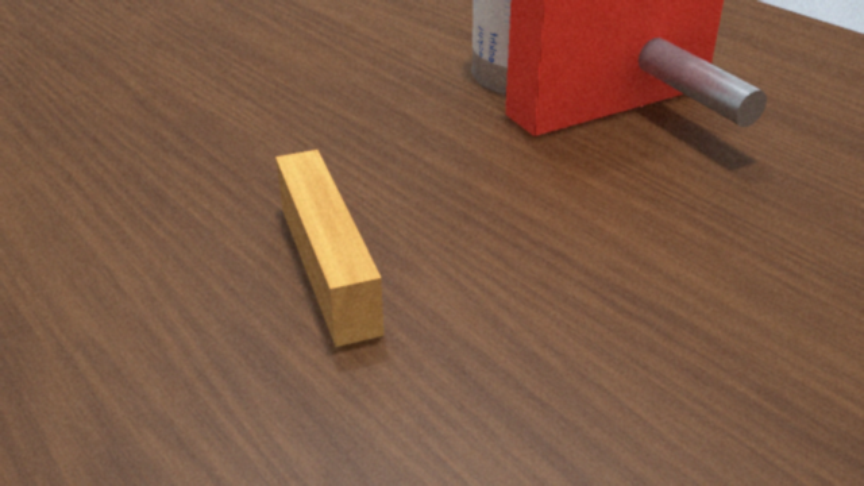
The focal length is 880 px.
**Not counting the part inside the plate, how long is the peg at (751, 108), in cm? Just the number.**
6.5

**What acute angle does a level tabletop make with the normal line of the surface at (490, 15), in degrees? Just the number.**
0

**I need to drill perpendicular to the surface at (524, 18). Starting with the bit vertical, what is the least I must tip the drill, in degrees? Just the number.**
90

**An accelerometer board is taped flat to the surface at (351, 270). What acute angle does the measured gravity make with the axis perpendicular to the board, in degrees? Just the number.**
0

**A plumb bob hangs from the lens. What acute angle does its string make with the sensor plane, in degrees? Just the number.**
36

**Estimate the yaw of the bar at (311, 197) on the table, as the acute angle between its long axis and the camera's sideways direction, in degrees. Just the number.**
71

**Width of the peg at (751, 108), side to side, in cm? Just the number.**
1.7

